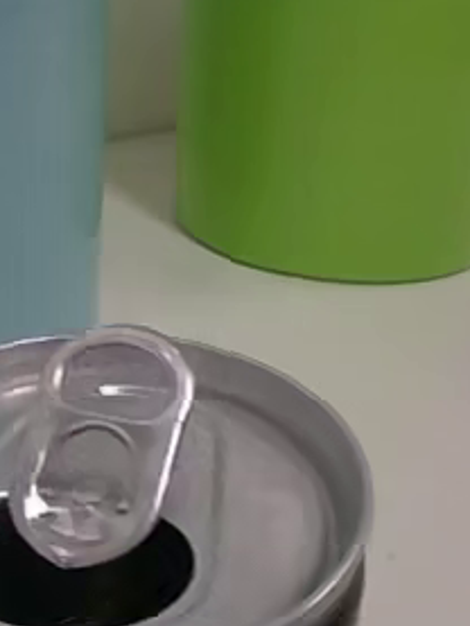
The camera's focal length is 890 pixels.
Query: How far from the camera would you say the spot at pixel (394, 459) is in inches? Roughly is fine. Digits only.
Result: 10
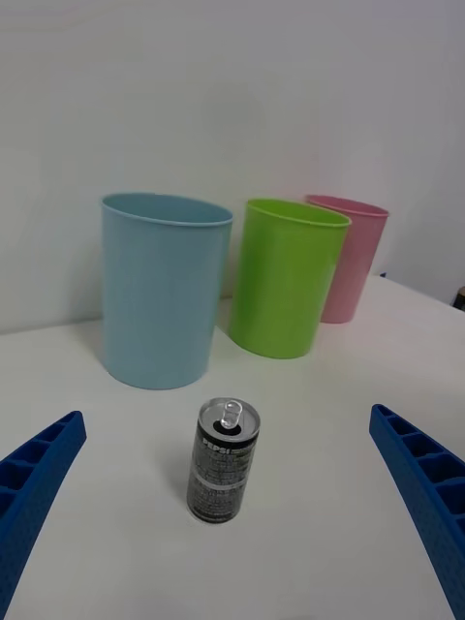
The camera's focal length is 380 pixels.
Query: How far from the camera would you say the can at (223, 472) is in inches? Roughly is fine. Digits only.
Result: 12
